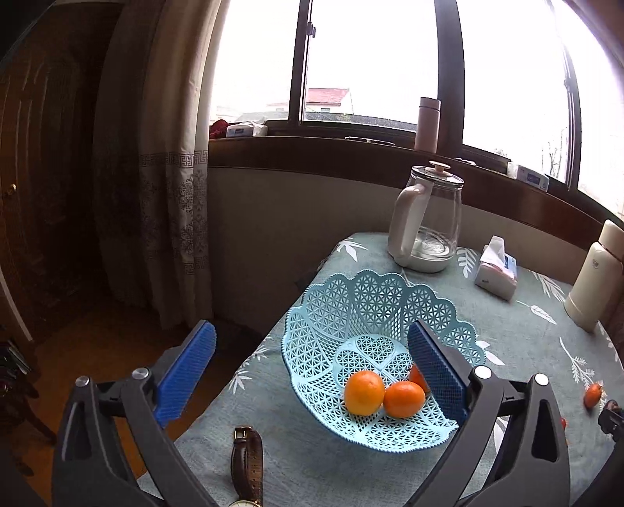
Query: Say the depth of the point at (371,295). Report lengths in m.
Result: 0.293 m
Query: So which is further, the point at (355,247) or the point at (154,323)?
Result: the point at (154,323)
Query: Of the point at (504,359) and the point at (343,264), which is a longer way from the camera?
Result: the point at (343,264)
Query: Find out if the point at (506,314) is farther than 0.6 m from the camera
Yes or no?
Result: no
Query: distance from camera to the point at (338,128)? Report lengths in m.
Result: 0.731 m
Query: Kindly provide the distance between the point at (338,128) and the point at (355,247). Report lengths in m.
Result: 0.479 m
